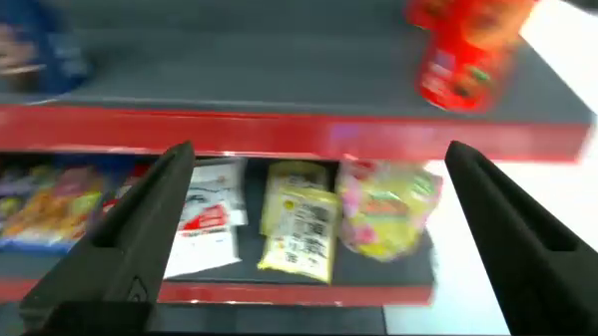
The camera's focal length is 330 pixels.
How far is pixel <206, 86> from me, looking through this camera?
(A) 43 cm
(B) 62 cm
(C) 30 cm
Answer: C
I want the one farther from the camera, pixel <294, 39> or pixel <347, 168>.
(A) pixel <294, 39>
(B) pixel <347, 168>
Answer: B
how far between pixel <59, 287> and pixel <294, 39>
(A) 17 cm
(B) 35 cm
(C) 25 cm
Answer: B
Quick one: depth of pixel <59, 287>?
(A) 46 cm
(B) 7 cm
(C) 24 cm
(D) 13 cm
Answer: B
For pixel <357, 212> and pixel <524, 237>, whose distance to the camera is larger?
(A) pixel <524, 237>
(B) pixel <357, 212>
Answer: B
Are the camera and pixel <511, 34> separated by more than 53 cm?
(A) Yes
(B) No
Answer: B
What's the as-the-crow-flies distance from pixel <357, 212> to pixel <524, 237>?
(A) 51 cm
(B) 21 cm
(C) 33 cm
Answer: A
